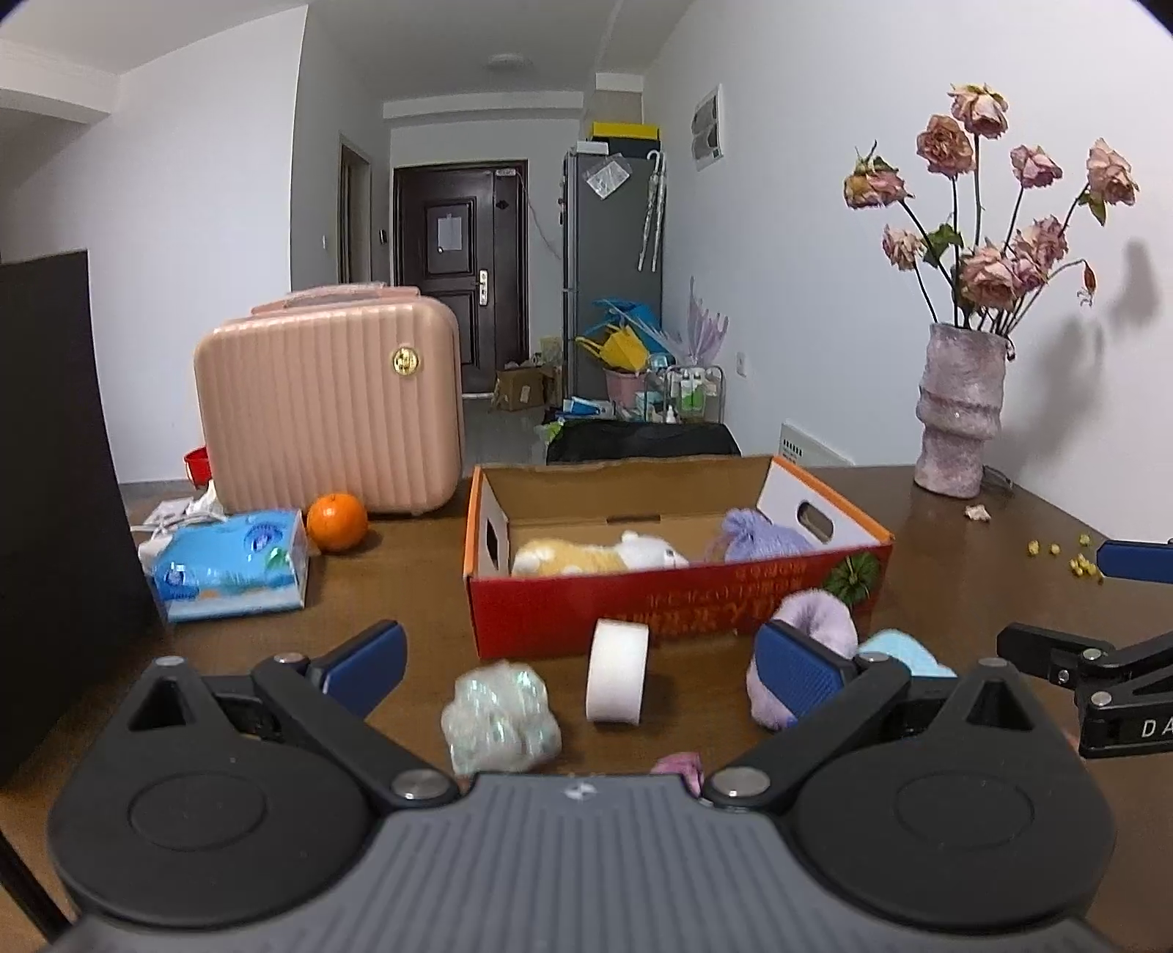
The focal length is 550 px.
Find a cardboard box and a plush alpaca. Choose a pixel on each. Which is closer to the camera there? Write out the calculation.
Cardboard box: at (519, 388), depth ≈ 427.0 cm
Plush alpaca: at (543, 557), depth ≈ 40.1 cm
Depths: 40.1 < 427.0
Closer: plush alpaca
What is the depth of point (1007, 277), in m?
0.41
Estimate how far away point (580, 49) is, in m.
2.74
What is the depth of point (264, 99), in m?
1.88
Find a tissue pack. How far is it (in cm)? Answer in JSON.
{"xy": [246, 564], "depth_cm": 38.4}
